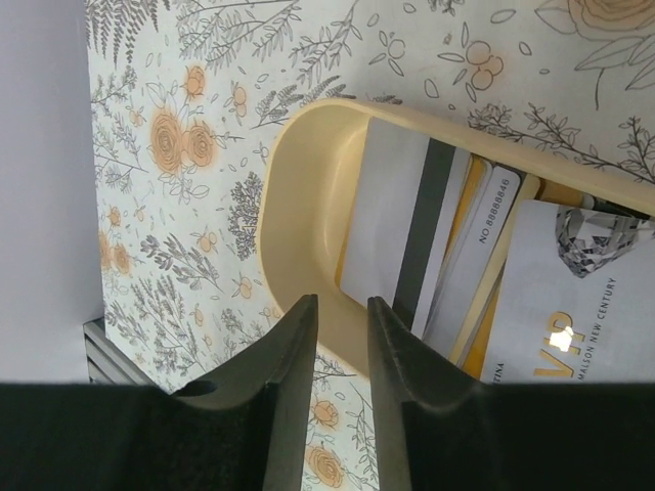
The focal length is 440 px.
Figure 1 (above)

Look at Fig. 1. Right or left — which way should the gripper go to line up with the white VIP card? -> right
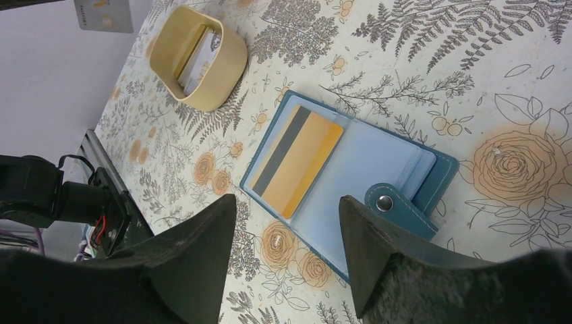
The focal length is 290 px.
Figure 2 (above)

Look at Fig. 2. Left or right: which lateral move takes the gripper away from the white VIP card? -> right
